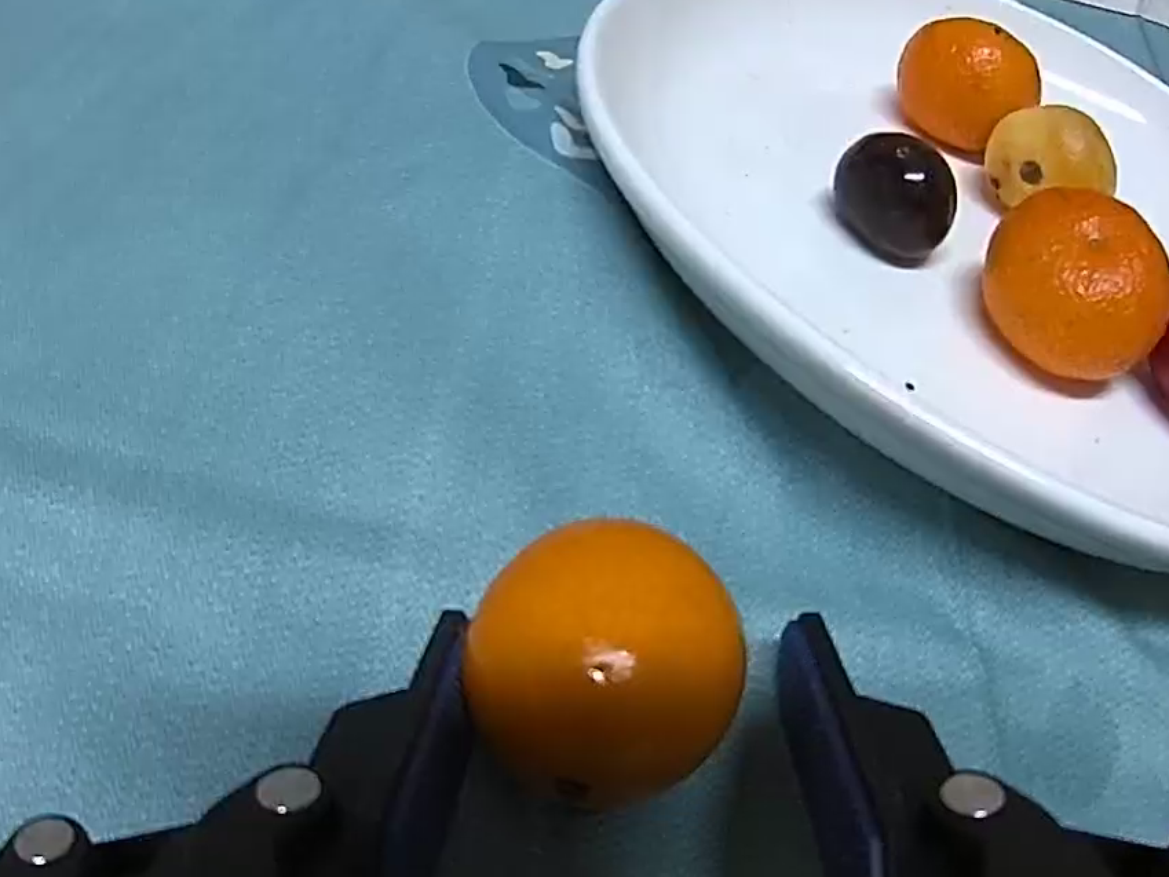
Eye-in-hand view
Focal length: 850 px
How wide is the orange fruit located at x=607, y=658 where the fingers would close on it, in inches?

~1.3 inches

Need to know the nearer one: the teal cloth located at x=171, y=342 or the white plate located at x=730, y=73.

the teal cloth

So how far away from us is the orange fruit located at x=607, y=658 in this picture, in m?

~0.094 meters

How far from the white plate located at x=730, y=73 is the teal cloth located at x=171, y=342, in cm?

~16.9 centimeters

